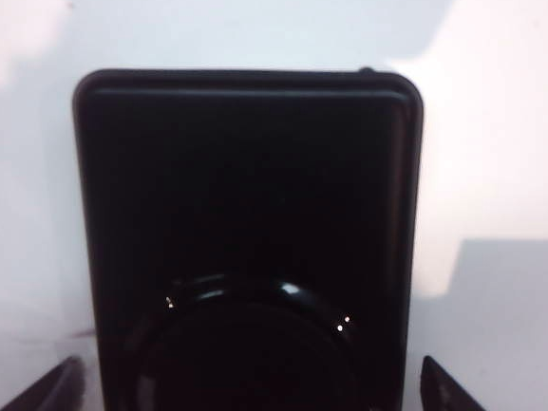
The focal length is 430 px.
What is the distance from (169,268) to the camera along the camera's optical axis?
0.09 meters

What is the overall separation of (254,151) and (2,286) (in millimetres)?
77

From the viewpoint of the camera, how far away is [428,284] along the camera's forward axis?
10.6 centimetres

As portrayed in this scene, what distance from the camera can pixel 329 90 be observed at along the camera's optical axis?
79mm

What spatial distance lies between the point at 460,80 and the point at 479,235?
0.121 ft

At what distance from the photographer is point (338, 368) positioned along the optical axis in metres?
0.09

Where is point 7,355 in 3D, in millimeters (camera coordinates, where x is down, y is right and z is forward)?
(40, -71, 118)

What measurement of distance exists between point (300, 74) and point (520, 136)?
5.3 cm

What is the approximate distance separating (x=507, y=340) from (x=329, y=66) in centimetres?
8.2

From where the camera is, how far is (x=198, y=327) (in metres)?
0.09

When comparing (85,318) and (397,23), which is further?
(85,318)

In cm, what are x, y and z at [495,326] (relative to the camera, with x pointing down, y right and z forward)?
(3.0, 5.6, 10.8)

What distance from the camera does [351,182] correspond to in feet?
0.28

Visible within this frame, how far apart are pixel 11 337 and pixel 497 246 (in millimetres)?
125

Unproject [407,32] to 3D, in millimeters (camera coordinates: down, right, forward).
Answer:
(-37, 29, 92)

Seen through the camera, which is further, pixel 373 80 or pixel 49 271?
pixel 49 271

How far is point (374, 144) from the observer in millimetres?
82

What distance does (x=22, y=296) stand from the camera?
0.371ft

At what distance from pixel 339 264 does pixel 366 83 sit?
1.44 inches

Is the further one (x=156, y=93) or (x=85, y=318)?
(x=85, y=318)

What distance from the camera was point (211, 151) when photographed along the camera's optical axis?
0.08 m
